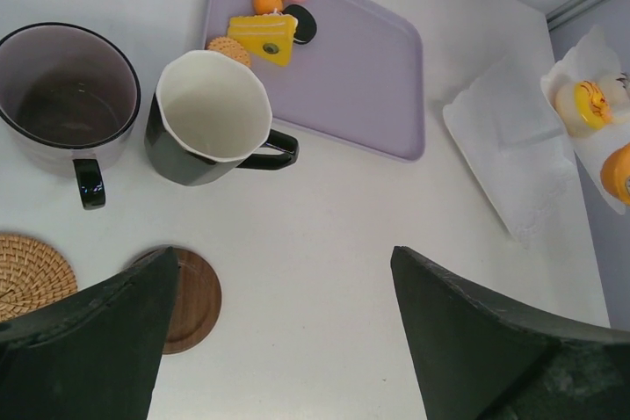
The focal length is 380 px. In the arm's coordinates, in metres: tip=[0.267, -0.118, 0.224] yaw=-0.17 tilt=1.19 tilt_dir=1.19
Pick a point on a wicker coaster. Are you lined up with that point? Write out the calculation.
Wicker coaster: pixel (1, 275)
Going straight down, the gripper lands at: (175, 285)
Gap right in the picture ≈ -0.127 m
Gap up in the picture ≈ 0.003 m
Picture right, in the arm's axes = (cos(yaw), sin(yaw)) = (cos(-0.17), sin(-0.17)) = (0.986, -0.169)
Picture up, in the arm's axes = (-sin(yaw), cos(yaw)) = (0.169, 0.986)
Move = gap right × picture right + gap up × picture up = -0.127 × (0.986, -0.169) + 0.003 × (0.169, 0.986) = (-0.125, 0.024) m
Goal = tip + move = (0.267, -0.118) + (-0.125, 0.024) = (0.142, -0.094) m
Distance to move = √((-0.125)² + 0.024²) = 0.127 m
Lined up (within 0.02 m)? 0.127 ≥ 0.02, so no
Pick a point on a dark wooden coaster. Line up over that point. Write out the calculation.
Dark wooden coaster: pixel (200, 293)
Going straight down, the gripper lands at: (175, 285)
Gap right in the picture ≈ 0.021 m
Gap up in the picture ≈ -0.006 m
Picture right, in the arm's axes = (cos(yaw), sin(yaw)) = (cos(-0.17), sin(-0.17)) = (0.986, -0.169)
Picture up, in the arm's axes = (-sin(yaw), cos(yaw)) = (0.169, 0.986)
Move = gap right × picture right + gap up × picture up = 0.021 × (0.986, -0.169) + (-0.006) × (0.169, 0.986) = (0.020, -0.009) m
Goal = tip + move = (0.267, -0.118) + (0.020, -0.009) = (0.287, -0.127) m
Distance to move = √(0.020² + (-0.009)²) = 0.022 m
Lined up before the move (within 0.02 m)? 0.022 ≥ 0.02, so no
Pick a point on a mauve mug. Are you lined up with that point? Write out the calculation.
Mauve mug: pixel (61, 77)
Going straight down, the gripper lands at: (175, 285)
Gap right in the picture ≈ -0.108 m
Gap up in the picture ≈ 0.157 m
Picture right, in the arm's axes = (cos(yaw), sin(yaw)) = (cos(-0.17), sin(-0.17)) = (0.986, -0.169)
Picture up, in the arm's axes = (-sin(yaw), cos(yaw)) = (0.169, 0.986)
Move = gap right × picture right + gap up × picture up = -0.108 × (0.986, -0.169) + 0.157 × (0.169, 0.986) = (-0.080, 0.173) m
Goal = tip + move = (0.267, -0.118) + (-0.080, 0.173) = (0.187, 0.055) m
Distance to move = √((-0.080)² + 0.173²) = 0.191 m
Lined up (within 0.02 m)? 0.191 ≥ 0.02, so no
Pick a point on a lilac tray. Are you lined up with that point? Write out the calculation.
Lilac tray: pixel (345, 92)
Going straight down, the gripper lands at: (175, 285)
Gap right in the picture ≈ 0.188 m
Gap up in the picture ≈ 0.240 m
Picture right, in the arm's axes = (cos(yaw), sin(yaw)) = (cos(-0.17), sin(-0.17)) = (0.986, -0.169)
Picture up, in the arm's axes = (-sin(yaw), cos(yaw)) = (0.169, 0.986)
Move = gap right × picture right + gap up × picture up = 0.188 × (0.986, -0.169) + 0.240 × (0.169, 0.986) = (0.226, 0.205) m
Goal = tip + move = (0.267, -0.118) + (0.226, 0.205) = (0.493, 0.087) m
Distance to move = √(0.226² + 0.205²) = 0.305 m
Lined up (within 0.02 m)? 0.305 ≥ 0.02, so no
